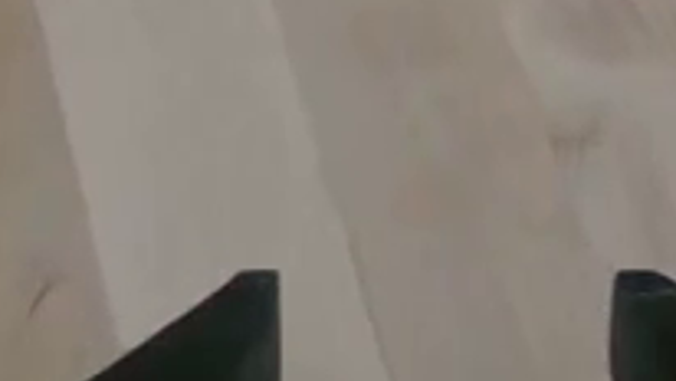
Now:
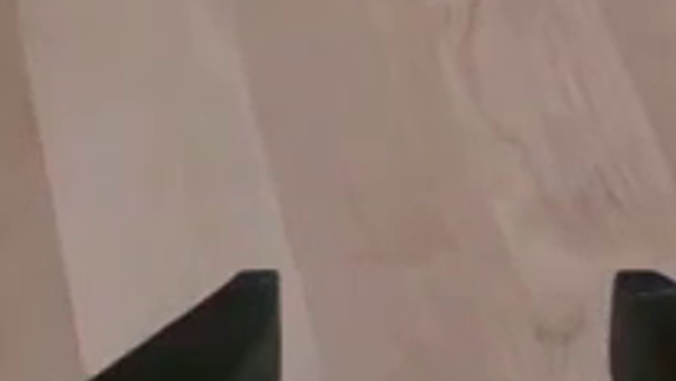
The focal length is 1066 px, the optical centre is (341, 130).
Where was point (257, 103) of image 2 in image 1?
out of view
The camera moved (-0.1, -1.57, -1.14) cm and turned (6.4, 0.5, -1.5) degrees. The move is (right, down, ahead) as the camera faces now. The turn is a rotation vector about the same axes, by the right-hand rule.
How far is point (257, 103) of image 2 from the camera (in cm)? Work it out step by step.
Same point in image 1: out of view, so can't triangulate
Estimated depth ≈ 24.1 cm
